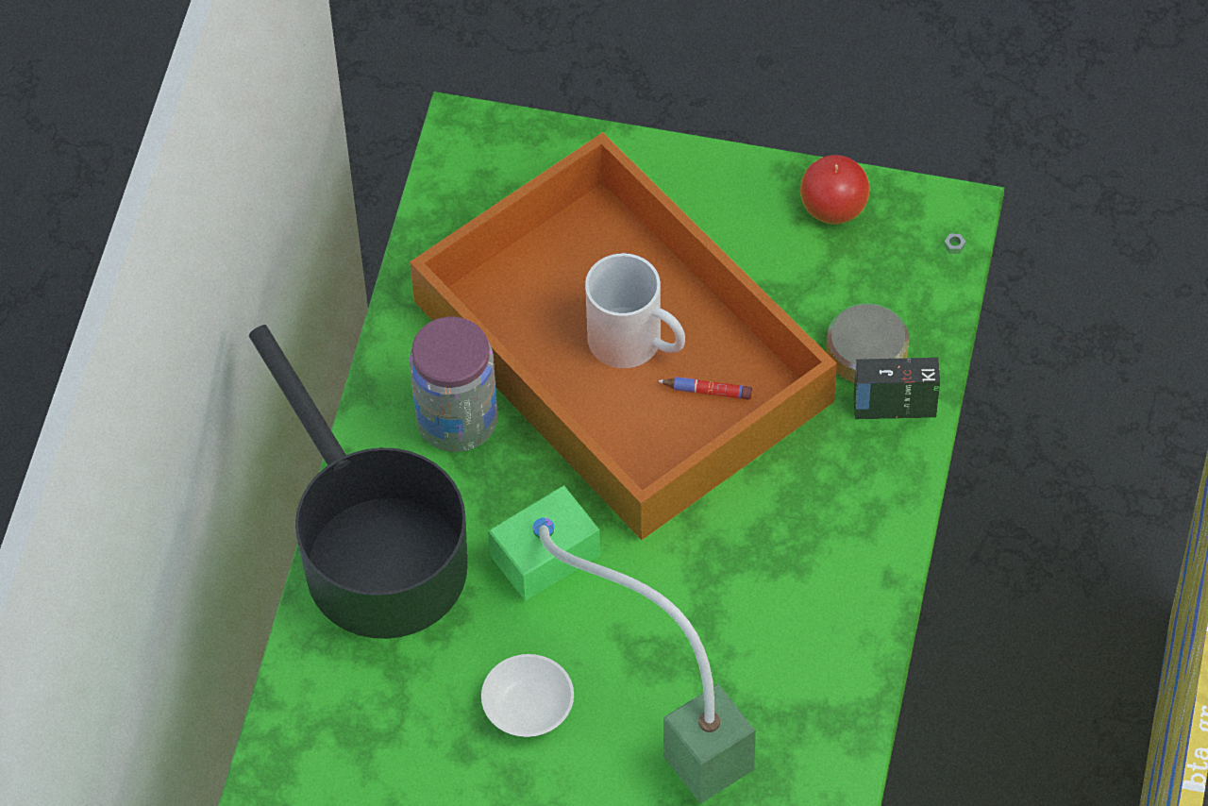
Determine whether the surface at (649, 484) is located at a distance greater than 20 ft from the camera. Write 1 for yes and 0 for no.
0

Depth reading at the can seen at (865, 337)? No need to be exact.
Approx. 13 ft.

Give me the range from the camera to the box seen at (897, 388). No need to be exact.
Approx. 13 ft.

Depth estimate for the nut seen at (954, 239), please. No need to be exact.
Approx. 13 ft.

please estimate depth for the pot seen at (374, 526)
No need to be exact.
Approx. 13 ft.

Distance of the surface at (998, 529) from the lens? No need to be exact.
Approx. 16 ft.

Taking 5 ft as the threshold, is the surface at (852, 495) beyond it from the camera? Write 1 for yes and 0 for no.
1

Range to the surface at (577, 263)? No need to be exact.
Approx. 13 ft.

